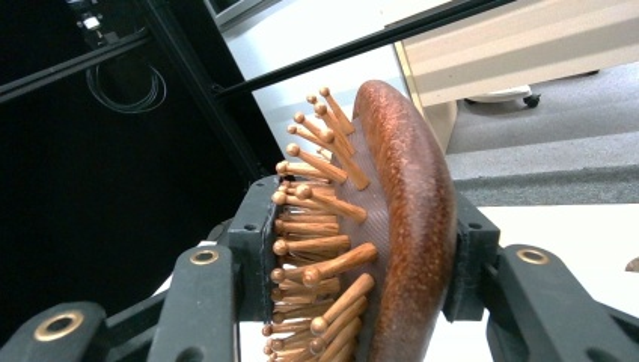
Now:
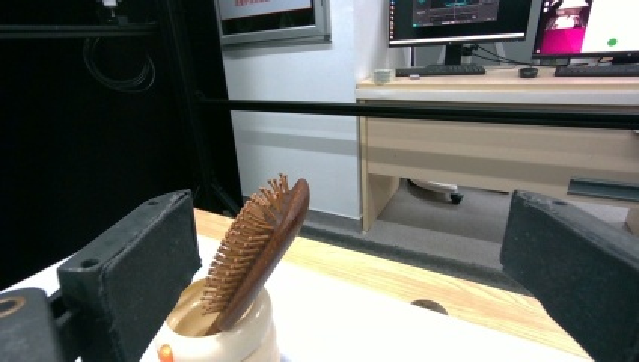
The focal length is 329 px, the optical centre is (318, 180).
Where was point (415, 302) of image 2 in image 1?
[631, 264]
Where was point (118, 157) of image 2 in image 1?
[163, 180]
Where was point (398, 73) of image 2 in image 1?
out of view
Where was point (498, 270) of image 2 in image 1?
[623, 167]
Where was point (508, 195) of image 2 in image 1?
[599, 74]
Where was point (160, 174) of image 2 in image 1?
[209, 182]
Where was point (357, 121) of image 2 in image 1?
[394, 51]
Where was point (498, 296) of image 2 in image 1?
out of view
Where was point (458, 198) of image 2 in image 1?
[535, 99]
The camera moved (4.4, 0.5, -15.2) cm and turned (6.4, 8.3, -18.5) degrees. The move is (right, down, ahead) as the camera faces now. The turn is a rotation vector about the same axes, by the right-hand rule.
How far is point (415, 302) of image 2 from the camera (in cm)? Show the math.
In image 1: (631, 264)
Lens distortion: small
With the camera's turn undone = (631, 264) rotated by (-6.4, -8.3, 18.5) degrees = (520, 376)
Shift in x = 520 - 415 = 105 px
Pixels from centre = 520 - 318 = 202 px
Depth = (focal length × move right - pixels from centre × move ahead) / shift = (329 × 4.4 - 202 × (-15.2)) / 105 = (1447.6 - (-3070.4)) / 105 = 4518 / 105 = 43.0 cm
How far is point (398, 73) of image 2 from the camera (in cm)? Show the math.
In image 1: out of view, so can't triangulate
Depth by eye ≈ 143.7 cm
